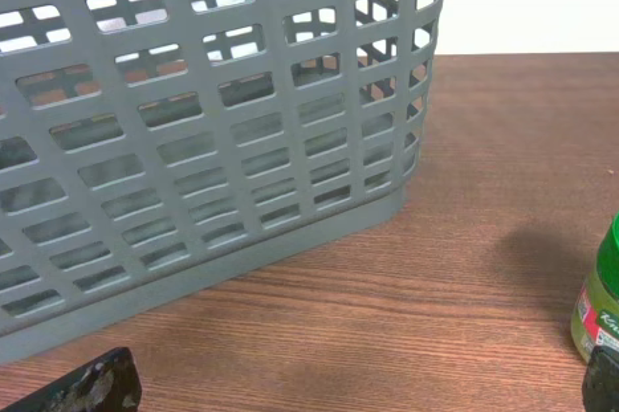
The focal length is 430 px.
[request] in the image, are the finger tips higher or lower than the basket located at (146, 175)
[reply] Lower
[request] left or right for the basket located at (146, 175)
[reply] Left
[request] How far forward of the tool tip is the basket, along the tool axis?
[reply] 5.2 inches
